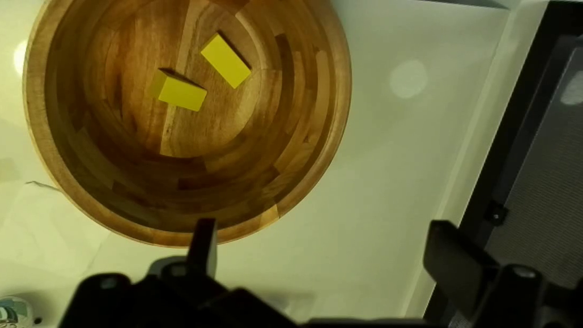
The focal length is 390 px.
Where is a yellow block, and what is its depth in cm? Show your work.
Pixel: (181, 95)
Opposite edges: (152, 81), (202, 104)
Apparent size = √((202 - 152)² + (104 - 81)²) = 55 px
Physical size ≈ 6.4 cm
Distance = focal length × physical size / apparent size = 390 × 6.4 / 55 = 45.4 cm
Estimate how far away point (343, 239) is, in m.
0.68
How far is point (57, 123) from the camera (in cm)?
34.9
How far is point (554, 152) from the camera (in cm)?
60.4
